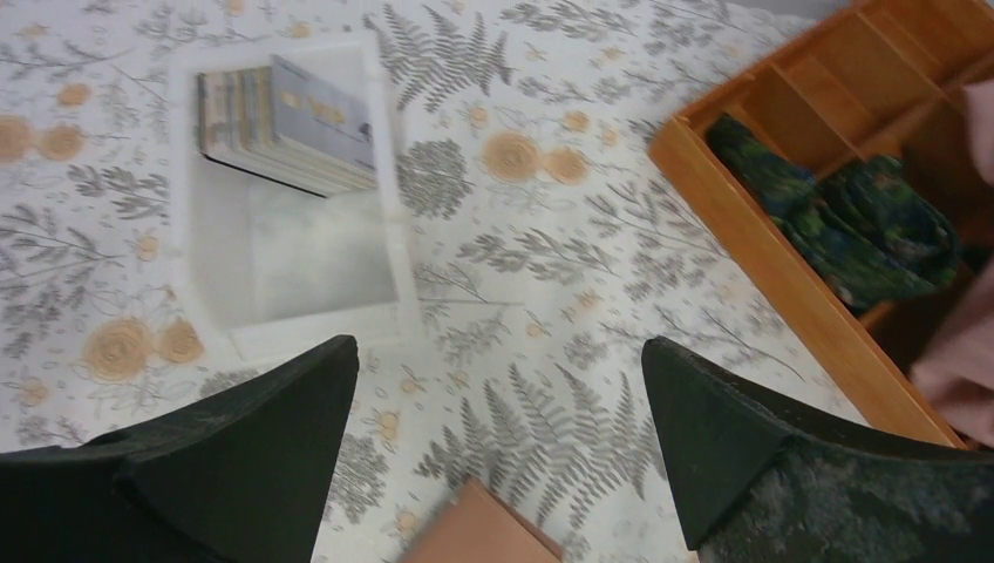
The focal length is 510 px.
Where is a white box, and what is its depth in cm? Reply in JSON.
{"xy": [291, 264], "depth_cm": 33.9}
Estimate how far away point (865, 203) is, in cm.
28.6
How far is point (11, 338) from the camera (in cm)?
31.7
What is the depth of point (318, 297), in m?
0.334
